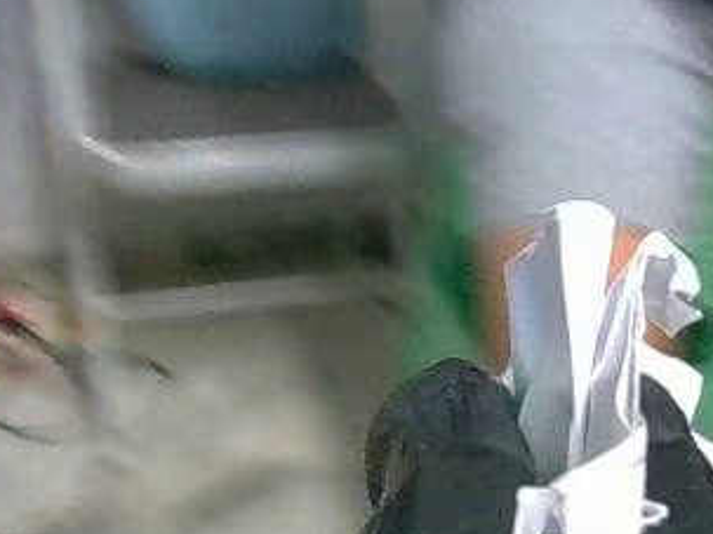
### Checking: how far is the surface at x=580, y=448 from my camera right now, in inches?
3.0 in

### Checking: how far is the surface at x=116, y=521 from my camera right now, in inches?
43.3 in

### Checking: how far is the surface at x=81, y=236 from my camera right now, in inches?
46.0 in

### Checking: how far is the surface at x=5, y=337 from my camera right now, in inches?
54.2 in

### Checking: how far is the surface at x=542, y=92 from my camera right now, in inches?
26.1 in

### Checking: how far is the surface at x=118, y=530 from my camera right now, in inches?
42.8 in

